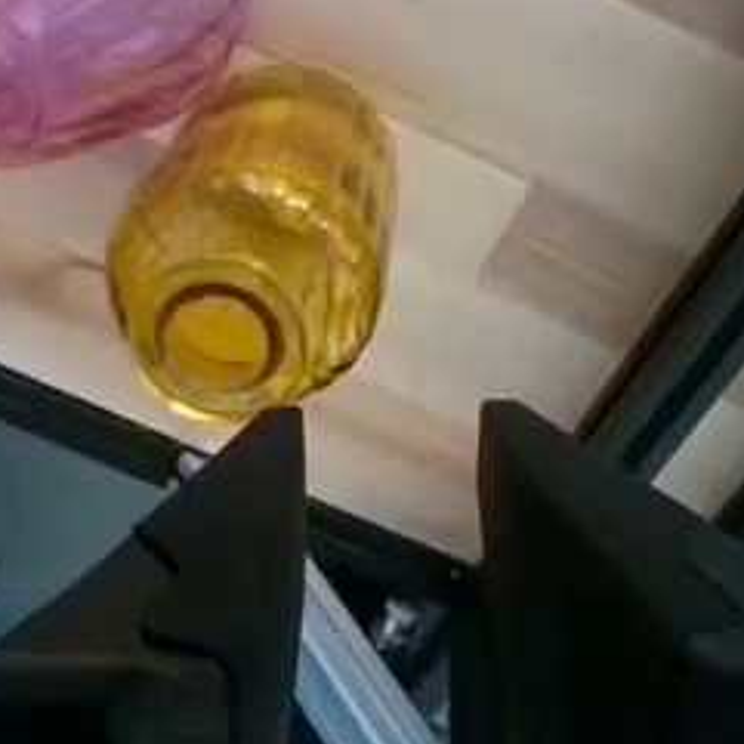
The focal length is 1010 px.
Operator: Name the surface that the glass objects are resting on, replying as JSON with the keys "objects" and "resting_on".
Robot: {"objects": "glass objects", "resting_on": "wooden surface"}
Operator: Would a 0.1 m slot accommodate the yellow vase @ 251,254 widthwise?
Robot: Yes.
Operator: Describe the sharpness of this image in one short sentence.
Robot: The image is somewhat soft and blurry.
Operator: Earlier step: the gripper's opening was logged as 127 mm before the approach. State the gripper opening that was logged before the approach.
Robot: 127 mm
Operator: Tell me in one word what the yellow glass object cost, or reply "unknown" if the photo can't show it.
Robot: Unknown
